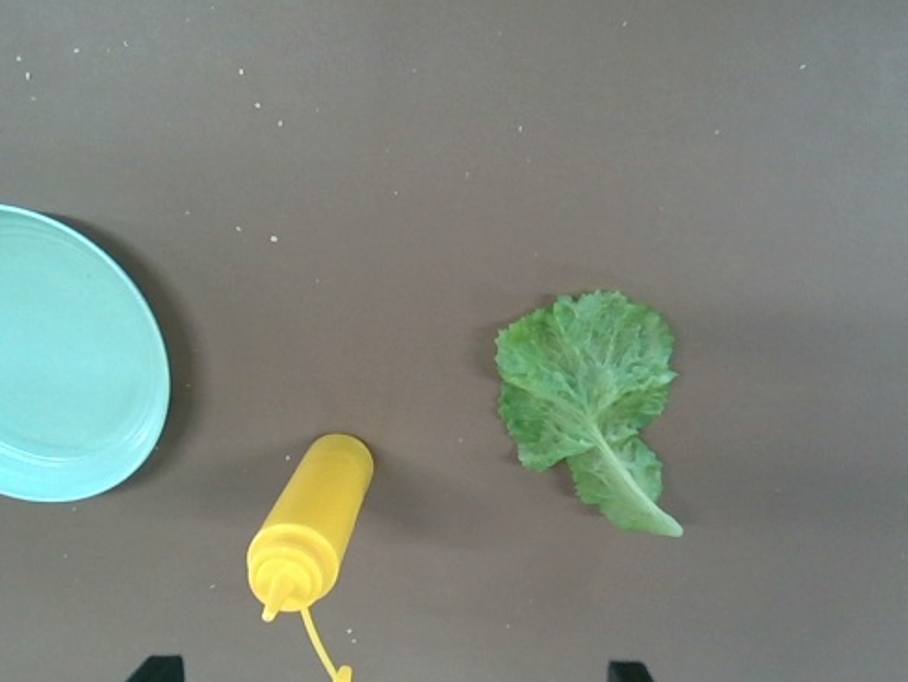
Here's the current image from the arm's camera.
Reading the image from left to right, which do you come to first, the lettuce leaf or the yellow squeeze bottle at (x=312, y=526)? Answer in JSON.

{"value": "the yellow squeeze bottle"}

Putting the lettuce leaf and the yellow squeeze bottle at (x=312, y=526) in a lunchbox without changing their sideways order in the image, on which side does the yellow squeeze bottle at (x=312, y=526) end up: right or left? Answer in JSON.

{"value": "left"}

